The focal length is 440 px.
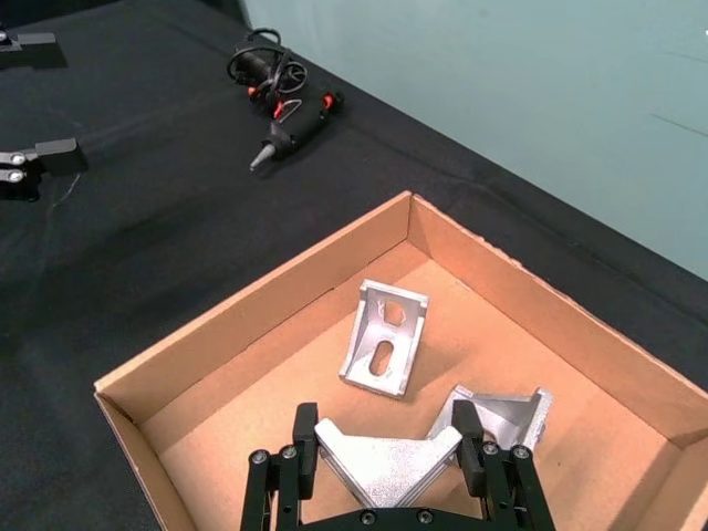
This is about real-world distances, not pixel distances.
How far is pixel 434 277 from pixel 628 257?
0.13 meters

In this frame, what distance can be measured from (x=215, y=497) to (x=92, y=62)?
1.592 feet

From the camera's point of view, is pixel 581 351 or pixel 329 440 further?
pixel 581 351

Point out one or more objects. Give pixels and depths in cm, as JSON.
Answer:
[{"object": "silver angle iron", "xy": [387, 466], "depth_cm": 14.0}]

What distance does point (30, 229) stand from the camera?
311mm

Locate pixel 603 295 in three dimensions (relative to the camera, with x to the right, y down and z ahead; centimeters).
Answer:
(15.6, 1.8, 26.9)

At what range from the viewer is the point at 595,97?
51.9 centimetres

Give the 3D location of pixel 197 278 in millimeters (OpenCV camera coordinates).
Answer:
(-102, 8, 283)

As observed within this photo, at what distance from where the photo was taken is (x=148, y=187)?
0.34 meters

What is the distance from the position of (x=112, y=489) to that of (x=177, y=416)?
4.1 cm

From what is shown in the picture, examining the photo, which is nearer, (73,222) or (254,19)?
(73,222)

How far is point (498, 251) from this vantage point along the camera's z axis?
0.804ft

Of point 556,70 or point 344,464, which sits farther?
point 556,70

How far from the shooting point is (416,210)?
0.28 meters

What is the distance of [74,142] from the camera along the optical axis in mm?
223

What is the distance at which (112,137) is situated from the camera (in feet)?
1.26

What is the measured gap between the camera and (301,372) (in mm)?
239

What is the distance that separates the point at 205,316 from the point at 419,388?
0.387 feet
